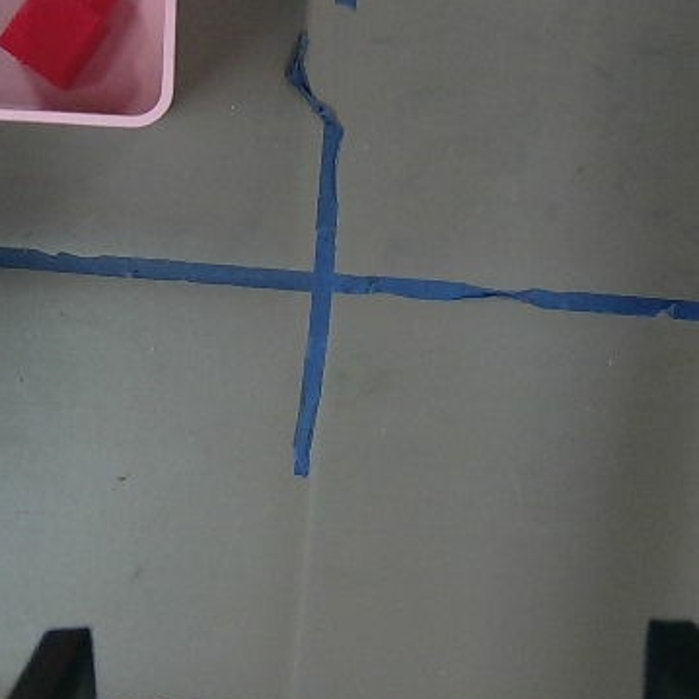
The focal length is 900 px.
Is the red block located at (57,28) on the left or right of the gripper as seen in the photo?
left
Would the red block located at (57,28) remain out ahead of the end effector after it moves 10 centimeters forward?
Yes.
